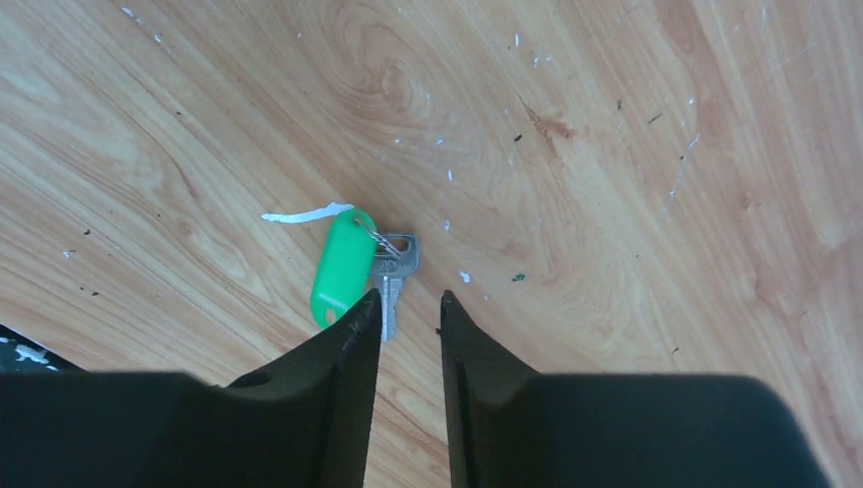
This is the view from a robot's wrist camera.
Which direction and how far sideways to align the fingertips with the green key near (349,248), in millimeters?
23 millimeters left, more or less.
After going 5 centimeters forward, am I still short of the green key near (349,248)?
Nope
